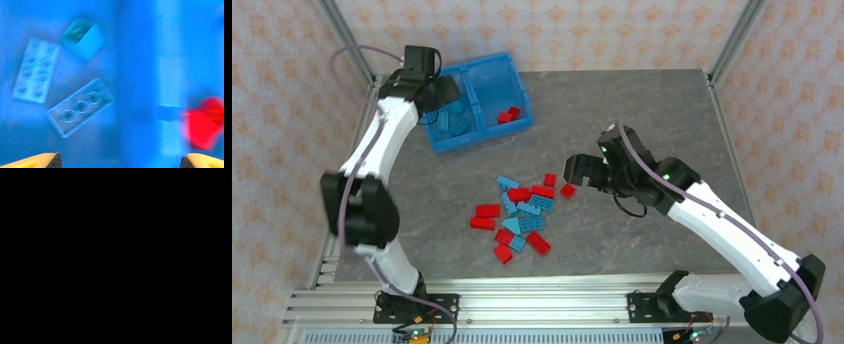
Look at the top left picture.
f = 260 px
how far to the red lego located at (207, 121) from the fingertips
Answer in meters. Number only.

0.241

